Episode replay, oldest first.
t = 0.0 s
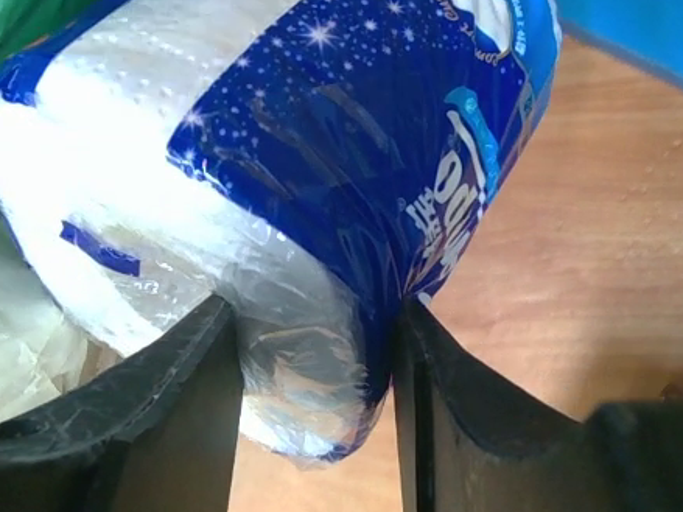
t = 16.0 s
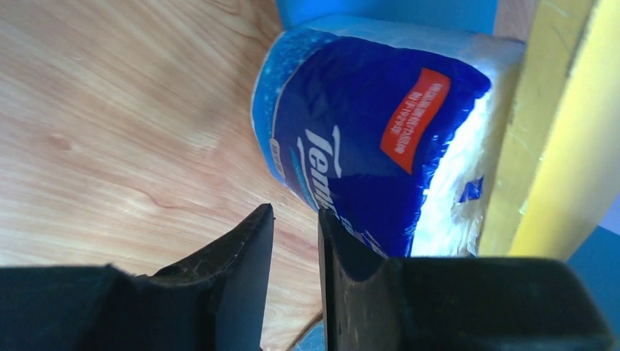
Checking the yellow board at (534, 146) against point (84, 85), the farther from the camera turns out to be point (84, 85).
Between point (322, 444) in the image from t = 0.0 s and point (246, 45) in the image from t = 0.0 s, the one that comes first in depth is point (246, 45) in the image from t = 0.0 s.
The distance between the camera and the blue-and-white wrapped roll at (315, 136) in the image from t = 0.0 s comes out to 112 millimetres.
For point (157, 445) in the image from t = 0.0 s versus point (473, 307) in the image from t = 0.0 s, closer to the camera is point (157, 445) in the image from t = 0.0 s.
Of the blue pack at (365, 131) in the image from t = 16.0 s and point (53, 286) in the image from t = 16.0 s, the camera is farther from the blue pack at (365, 131) in the image from t = 16.0 s.
